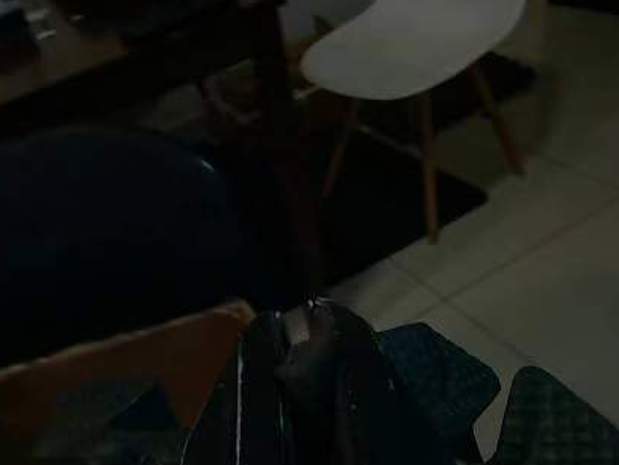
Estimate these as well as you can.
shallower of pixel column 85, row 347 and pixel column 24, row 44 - Pixel column 85, row 347
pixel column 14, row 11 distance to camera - 90.3 cm
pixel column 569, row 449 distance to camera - 8.9 cm
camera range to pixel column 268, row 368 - 8.4 cm
